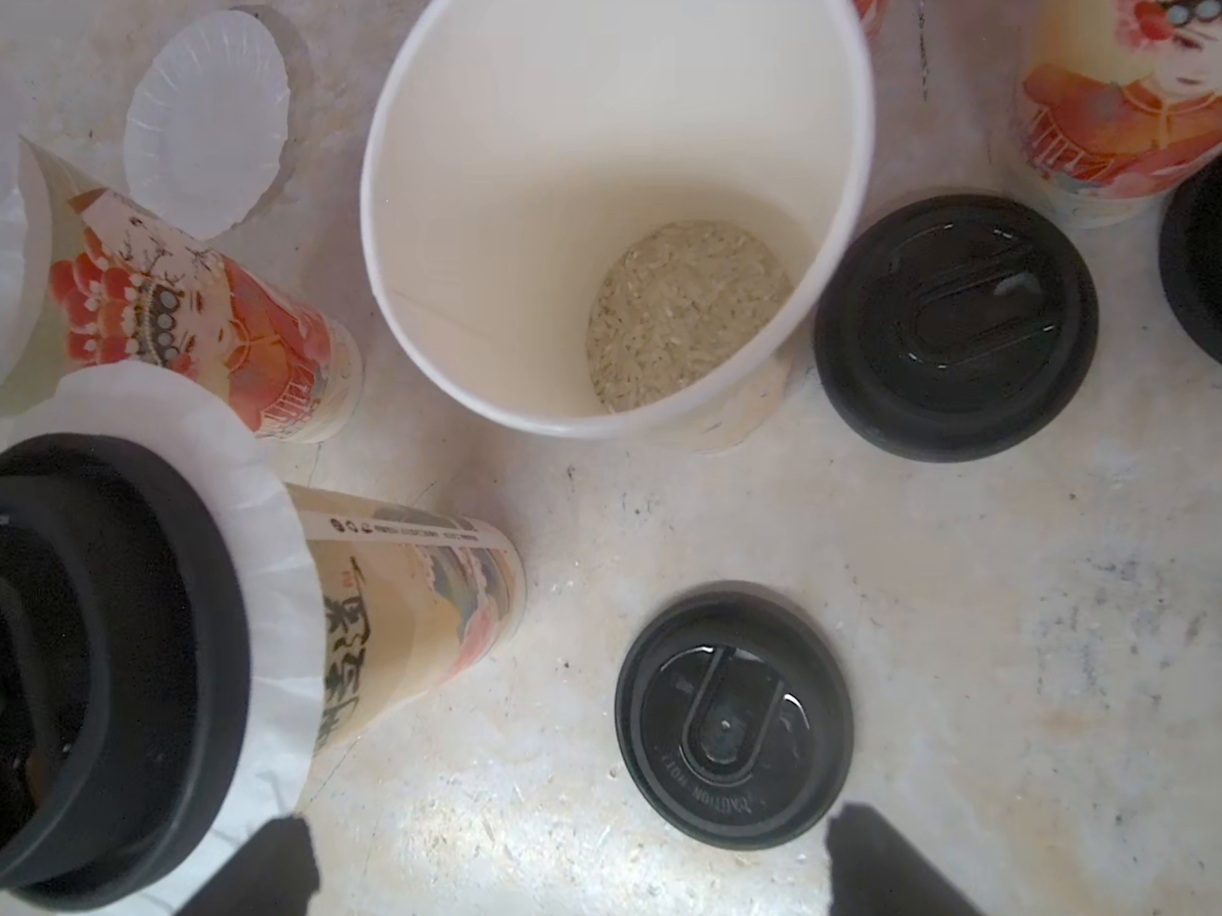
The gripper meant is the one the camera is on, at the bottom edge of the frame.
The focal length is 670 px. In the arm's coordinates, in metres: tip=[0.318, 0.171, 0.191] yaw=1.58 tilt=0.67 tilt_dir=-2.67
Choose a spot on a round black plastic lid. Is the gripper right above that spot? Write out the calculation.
Round black plastic lid: at (730, 689)
Going straight down, the gripper lands at: (711, 696)
Error right in the image ~ 0.007 m
Error up in the image ~ 0.003 m
Image right, in the arm's axes = (cos(yaw), sin(yaw)) = (cos(1.58), sin(1.58)) = (-0.009, 1.000)
Image up, in the arm's axes = (-sin(yaw), cos(yaw)) = (-1.000, -0.009)
Move = error right * image right + error up * image up = 0.007 * (-0.009, 1.000) + 0.003 * (-1.000, -0.009) = (-0.003, 0.007) m
New position = tip + move = (0.318, 0.171) + (-0.003, 0.007) = (0.315, 0.178) m
Length of the move = sqrt((-0.003)**2 + 0.007**2) = 0.008 m
Lined up (within 0.02 m)? 0.008 < 0.02, so yes
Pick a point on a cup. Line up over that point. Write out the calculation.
Cup: at (631, 74)
Going straight down, the gripper lands at: (711, 696)
Error right in the image ~ 0.001 m
Error up in the image ~ 0.143 m
Image right, in the arm's axes = (cos(yaw), sin(yaw)) = (cos(1.58), sin(1.58)) = (-0.009, 1.000)
Image up, in the arm's axes = (-sin(yaw), cos(yaw)) = (-1.000, -0.009)
Move = error right * image right + error up * image up = 0.001 * (-0.009, 1.000) + 0.143 * (-1.000, -0.009) = (-0.143, 0.000) m
New position = tip + move = (0.318, 0.171) + (-0.143, 0.000) = (0.175, 0.171) m
Length of the move = sqrt((-0.143)**2 + 0.000**2) = 0.143 m
Lined up already (within 0.02 m)? 0.143 >= 0.02, so no
